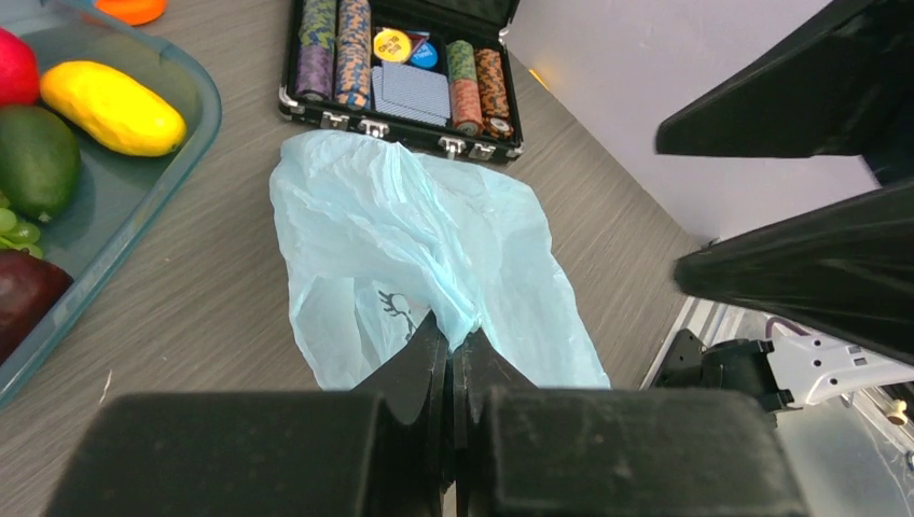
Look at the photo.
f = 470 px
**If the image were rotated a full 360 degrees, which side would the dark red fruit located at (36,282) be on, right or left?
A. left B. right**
A.

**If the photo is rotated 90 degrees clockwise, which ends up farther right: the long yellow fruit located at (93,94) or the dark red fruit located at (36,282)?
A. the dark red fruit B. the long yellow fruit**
B.

